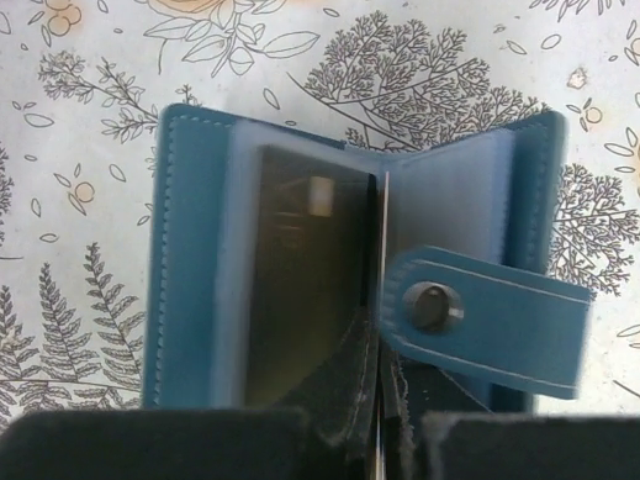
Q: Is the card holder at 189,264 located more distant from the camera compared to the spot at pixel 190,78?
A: no
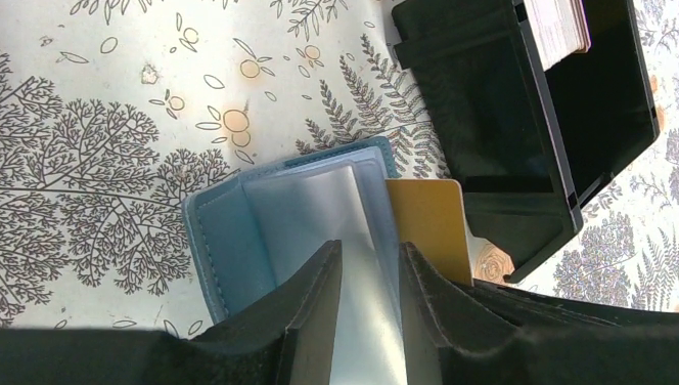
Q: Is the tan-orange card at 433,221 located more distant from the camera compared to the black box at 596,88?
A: no
